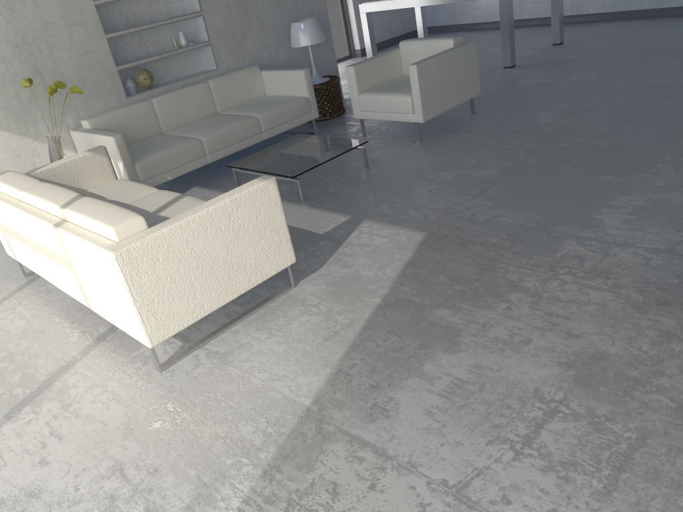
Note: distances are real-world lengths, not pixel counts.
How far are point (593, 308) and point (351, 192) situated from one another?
6.47 ft

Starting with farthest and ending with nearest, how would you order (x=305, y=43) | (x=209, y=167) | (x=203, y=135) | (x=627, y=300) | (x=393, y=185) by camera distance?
(x=305, y=43) > (x=209, y=167) > (x=203, y=135) > (x=393, y=185) > (x=627, y=300)

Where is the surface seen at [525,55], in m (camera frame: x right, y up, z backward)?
(2.13, 2.32, -6.82)

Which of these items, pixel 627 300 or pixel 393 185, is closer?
pixel 627 300

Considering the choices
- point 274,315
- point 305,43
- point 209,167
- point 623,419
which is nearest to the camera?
point 623,419

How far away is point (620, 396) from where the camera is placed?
1.89 m

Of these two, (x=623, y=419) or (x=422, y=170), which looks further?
(x=422, y=170)

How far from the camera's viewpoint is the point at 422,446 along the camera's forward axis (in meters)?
1.86

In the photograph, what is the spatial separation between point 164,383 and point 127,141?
293cm

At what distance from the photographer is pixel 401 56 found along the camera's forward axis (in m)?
5.13

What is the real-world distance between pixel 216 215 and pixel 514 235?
149cm

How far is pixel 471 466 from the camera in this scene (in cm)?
175

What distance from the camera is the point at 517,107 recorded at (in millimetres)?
4987

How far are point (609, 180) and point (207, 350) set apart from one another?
2.40 m

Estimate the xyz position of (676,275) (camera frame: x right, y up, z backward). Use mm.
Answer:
(1368, -80, -2415)

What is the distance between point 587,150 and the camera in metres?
3.83

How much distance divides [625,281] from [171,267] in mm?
1860

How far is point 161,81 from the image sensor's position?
17.5 feet

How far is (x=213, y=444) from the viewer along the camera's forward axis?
204 cm

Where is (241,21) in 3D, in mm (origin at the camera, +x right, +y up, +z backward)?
(-939, 2199, -5532)

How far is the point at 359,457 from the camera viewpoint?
6.13 ft

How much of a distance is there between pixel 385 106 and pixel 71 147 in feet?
8.27

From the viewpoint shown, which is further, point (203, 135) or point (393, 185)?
point (203, 135)
